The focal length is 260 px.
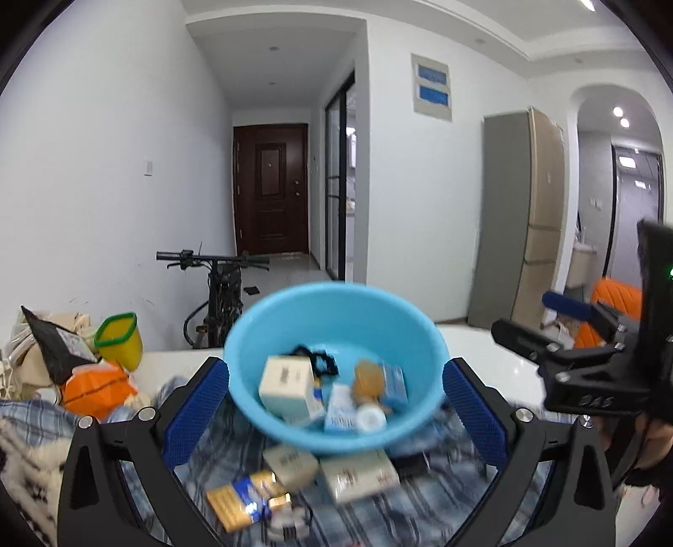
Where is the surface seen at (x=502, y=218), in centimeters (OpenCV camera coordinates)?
(119.6, -47.8, 154.6)

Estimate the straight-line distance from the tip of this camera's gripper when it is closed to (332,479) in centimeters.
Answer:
19.5

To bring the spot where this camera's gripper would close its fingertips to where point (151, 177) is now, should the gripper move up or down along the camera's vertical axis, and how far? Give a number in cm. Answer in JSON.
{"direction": "up", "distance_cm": 59.8}

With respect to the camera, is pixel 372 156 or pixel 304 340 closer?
pixel 304 340

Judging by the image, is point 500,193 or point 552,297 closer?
point 552,297

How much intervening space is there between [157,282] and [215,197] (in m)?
1.723

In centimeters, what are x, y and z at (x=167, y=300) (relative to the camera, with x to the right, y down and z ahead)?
(-98.0, 9.5, 127.1)

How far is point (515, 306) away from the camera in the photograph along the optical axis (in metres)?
1.510

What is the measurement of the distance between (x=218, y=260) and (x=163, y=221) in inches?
26.01

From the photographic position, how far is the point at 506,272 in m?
1.578

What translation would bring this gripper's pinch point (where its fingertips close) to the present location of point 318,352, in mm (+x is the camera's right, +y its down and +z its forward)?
(-31, 81, 300)

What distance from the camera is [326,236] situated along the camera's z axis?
3.365 m

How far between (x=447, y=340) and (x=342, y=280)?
2.298 metres

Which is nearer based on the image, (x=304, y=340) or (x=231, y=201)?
(x=304, y=340)

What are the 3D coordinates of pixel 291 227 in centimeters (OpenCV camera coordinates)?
(-74.1, -93.7, 414.9)

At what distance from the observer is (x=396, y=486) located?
24.4cm

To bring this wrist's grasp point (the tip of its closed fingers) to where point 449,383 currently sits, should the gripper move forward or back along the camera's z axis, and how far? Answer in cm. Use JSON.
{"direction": "back", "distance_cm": 3.3}

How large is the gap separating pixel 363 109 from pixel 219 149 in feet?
6.518

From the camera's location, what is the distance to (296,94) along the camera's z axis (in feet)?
9.149

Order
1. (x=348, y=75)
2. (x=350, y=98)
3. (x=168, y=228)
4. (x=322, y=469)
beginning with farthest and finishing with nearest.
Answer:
(x=350, y=98) > (x=348, y=75) > (x=168, y=228) > (x=322, y=469)

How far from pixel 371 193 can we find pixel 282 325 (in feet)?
4.310

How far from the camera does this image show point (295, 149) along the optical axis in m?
3.694

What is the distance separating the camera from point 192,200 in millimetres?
1758

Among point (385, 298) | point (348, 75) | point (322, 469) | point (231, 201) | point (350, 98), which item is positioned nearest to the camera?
point (322, 469)

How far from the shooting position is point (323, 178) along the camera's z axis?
3142 millimetres

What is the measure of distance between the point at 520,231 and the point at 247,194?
373.0 centimetres

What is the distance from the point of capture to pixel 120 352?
1.243 ft
